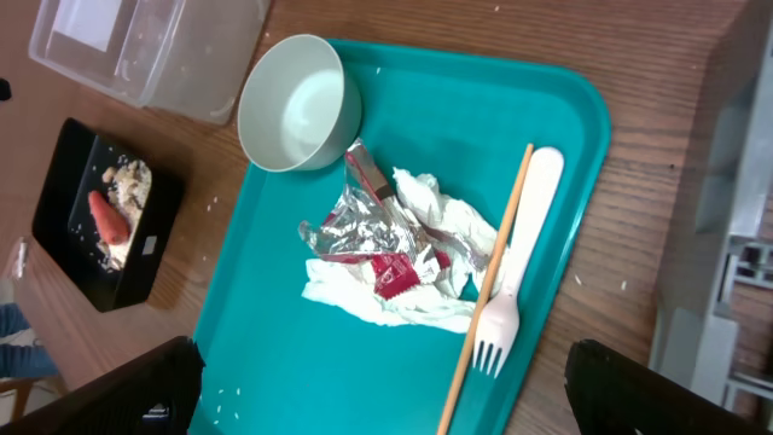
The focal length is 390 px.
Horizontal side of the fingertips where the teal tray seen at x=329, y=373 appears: left
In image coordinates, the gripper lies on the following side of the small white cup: right.
